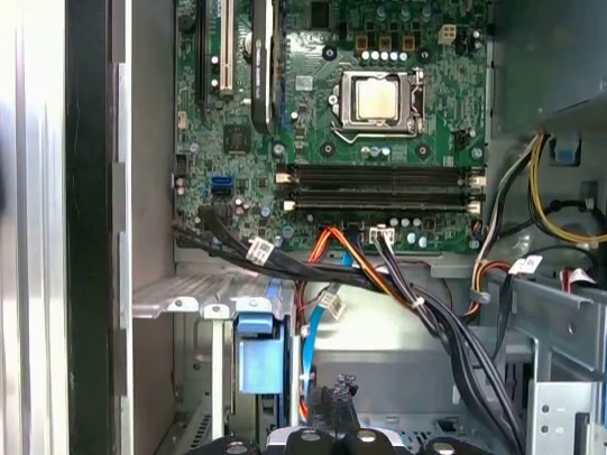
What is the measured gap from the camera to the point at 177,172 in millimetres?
345

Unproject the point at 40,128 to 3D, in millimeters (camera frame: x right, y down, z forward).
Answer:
(-218, -82, 366)

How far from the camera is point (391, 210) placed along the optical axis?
1.142 feet

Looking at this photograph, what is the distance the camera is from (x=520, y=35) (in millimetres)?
318

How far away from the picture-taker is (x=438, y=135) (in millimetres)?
355

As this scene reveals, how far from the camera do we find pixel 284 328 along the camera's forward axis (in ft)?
0.749

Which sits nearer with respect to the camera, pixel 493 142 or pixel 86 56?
pixel 86 56

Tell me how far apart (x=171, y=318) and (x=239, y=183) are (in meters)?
0.125

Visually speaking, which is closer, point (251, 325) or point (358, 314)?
point (251, 325)

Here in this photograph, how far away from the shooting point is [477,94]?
354mm

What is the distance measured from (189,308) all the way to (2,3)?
0.330 m

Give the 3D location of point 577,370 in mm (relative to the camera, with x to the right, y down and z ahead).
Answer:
(145, 76, 232)

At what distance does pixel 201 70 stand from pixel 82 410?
0.254 meters

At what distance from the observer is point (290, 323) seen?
230mm

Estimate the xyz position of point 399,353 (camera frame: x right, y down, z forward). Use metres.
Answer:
(0.082, 0.108, 0.378)

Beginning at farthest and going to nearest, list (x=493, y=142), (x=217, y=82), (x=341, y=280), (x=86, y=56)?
(x=493, y=142) > (x=217, y=82) > (x=341, y=280) > (x=86, y=56)

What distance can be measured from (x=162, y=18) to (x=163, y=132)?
0.083m

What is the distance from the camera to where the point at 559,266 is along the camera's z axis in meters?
0.362

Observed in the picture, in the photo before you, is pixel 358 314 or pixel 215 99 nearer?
pixel 215 99

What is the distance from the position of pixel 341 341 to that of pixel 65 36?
0.292m

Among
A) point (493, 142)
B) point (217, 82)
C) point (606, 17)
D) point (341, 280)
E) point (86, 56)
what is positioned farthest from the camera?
point (493, 142)

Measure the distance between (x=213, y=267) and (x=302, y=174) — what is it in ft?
0.347

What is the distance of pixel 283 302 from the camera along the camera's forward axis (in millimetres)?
249
